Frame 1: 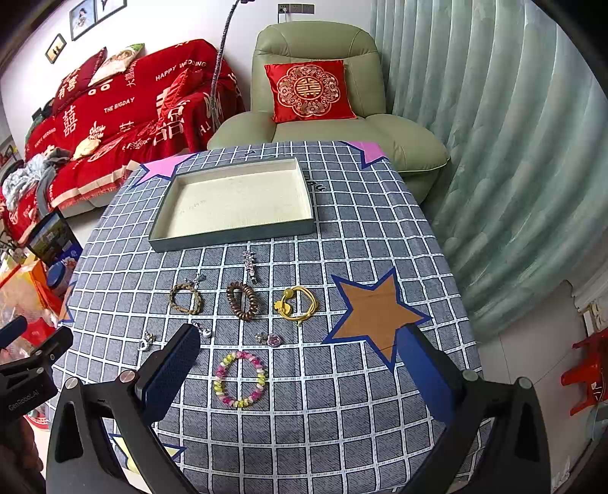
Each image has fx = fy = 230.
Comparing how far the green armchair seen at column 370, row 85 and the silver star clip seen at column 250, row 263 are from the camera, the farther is the green armchair.
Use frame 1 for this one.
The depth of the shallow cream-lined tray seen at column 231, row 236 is 14.5 in.
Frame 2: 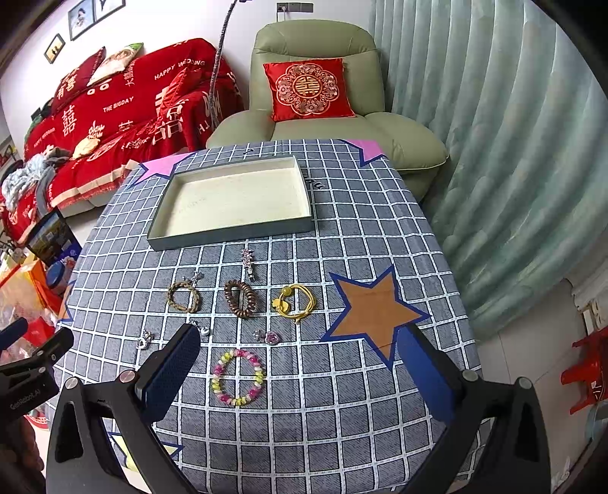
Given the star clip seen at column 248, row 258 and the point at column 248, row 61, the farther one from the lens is the point at column 248, row 61.
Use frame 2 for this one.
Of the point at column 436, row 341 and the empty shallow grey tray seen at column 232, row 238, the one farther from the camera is the empty shallow grey tray seen at column 232, row 238.
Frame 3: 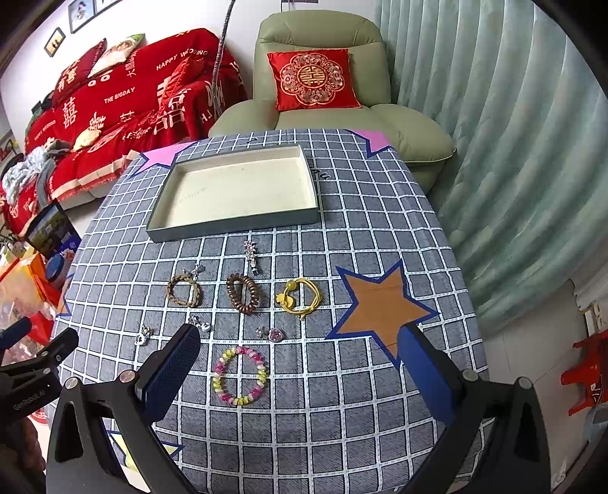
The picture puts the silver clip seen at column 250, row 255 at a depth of 13.1 in.
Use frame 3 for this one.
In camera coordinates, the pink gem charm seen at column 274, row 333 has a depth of 10.8 in.
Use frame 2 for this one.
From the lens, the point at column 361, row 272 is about 13.5 in away.
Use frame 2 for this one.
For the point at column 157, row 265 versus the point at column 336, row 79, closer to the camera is the point at column 157, row 265.
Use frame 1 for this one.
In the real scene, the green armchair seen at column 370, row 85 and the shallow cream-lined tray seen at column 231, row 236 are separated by 48.5 in, point to point.
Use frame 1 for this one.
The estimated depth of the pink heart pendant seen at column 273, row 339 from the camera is 11.2 in.
